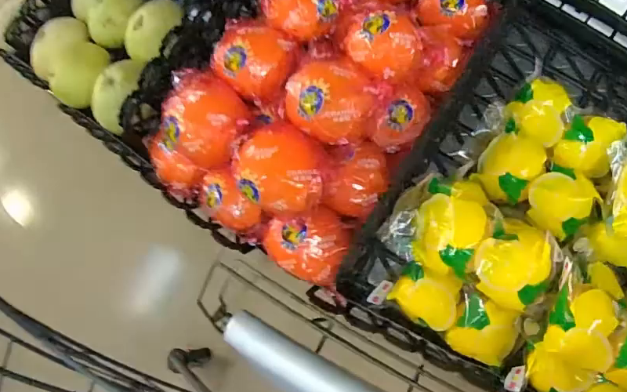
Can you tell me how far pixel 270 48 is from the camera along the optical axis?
46.2 centimetres

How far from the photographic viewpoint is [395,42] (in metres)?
0.425

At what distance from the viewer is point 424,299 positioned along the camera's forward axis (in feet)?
1.426

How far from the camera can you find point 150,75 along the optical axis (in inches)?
19.70

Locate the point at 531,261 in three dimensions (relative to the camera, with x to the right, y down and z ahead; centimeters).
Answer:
(18.2, 5.4, 37.2)

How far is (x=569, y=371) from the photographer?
0.371 metres

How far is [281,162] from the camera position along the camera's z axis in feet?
1.378

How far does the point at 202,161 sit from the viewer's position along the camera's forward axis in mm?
466

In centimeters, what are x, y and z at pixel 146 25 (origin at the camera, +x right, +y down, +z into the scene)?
(-23.1, -21.5, 57.3)

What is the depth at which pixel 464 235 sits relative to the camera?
0.395 m

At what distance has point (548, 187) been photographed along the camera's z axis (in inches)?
16.55
